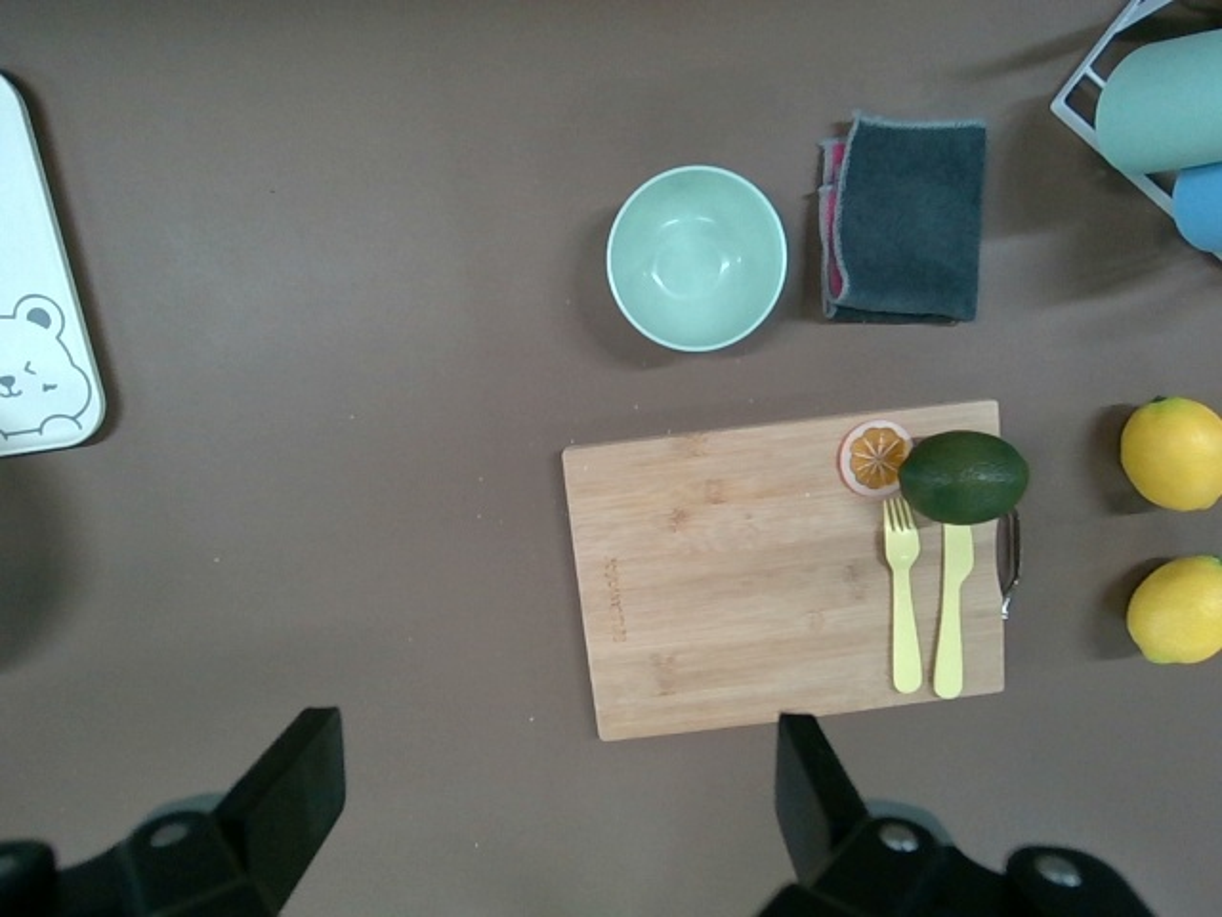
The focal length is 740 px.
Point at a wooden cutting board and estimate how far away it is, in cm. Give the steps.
Location: (736, 577)
Edge pixels: (779, 425), (812, 711)
Size in pixels = sqrt((812 - 779)**2 + (711 - 425)**2) = 288 px
Real size ~ 23.2 cm
Depth = focal length * real size / size in pixels = 740 * 23.2 / 288 = 59.6 cm
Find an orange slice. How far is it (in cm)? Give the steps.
Location: (875, 447)
Edge pixels: (861, 494), (884, 421)
Size in pixels = sqrt((884 - 861)**2 + (494 - 421)**2) = 77 px
Real size ~ 5.7 cm
Depth = focal length * real size / size in pixels = 740 * 5.7 / 77 = 54.8 cm
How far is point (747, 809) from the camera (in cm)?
61.6
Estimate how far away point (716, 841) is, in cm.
62.0
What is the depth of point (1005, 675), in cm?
59.9
